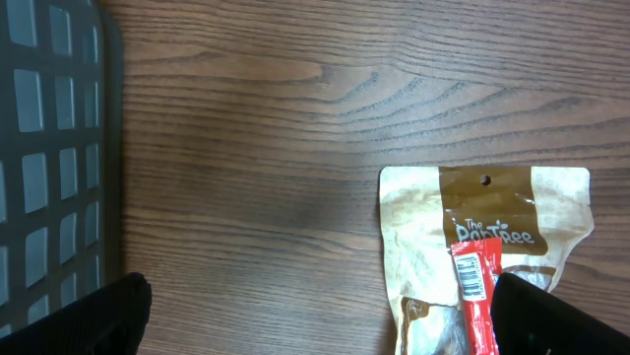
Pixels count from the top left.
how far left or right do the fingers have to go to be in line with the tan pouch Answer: It comes to 15.1 cm right.
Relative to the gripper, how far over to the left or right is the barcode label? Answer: Close to 10.8 cm right.
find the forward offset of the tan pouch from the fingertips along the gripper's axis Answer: 13.3 cm in the pointing direction.
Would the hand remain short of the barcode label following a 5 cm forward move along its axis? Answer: Yep
